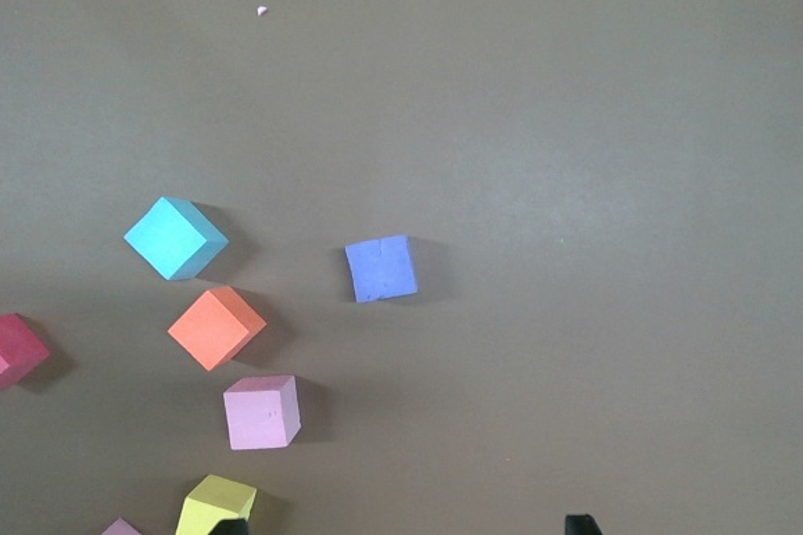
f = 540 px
<question>For a person standing where the camera is and facing the same way, which hand, right or left, is nearer to the light blue block at (174, 236)? Return JSON.</question>
<answer>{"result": "left"}</answer>
<question>Was the camera aimed too far right to have the small pink block at (261, 402) centred? Return JSON.</question>
<answer>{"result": "yes"}</answer>
<question>After a horizontal flip of this frame, like a selfie preview, where would the light blue block at (174, 236) appear: left or right? Return JSON.</question>
<answer>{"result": "right"}</answer>
<question>Reading the photo row by row from the bottom, which of the light blue block at (174, 236) or the small pink block at (261, 402) would you reach first? Return JSON.</question>
<answer>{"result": "the small pink block"}</answer>
